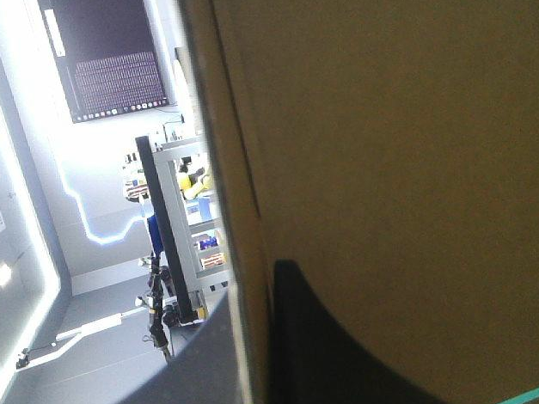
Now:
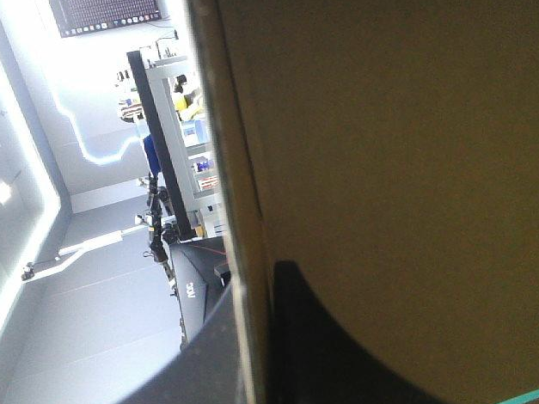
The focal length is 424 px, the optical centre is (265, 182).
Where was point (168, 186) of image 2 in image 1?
[170, 265]
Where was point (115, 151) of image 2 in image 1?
[119, 231]
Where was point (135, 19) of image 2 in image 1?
[144, 105]
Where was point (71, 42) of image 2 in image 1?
[82, 127]
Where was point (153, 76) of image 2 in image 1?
[160, 158]
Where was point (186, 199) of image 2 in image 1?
[188, 279]
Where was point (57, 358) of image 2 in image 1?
out of view
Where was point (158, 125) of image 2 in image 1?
[163, 205]
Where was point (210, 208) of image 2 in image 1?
[212, 288]
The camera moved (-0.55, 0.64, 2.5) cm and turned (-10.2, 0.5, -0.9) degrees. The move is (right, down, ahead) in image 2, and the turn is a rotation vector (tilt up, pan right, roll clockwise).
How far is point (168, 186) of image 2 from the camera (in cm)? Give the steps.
In image 1: (170, 265)
Lens distortion: small
Without the rotation = (170, 265) rotated by (10.2, -0.5, 0.9) degrees = (167, 187)
Disparity in x = 167 - 168 = -1 px, too small to triangulate
Depth ≈ 220.4 cm
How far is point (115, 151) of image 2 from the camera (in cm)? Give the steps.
In image 1: (119, 231)
Lens distortion: small
Without the rotation = (119, 231) rotated by (10.2, -0.5, 0.9) degrees = (115, 153)
Disparity in y = 153 - 151 = 2 px, too small to triangulate
Depth ≈ 531.2 cm
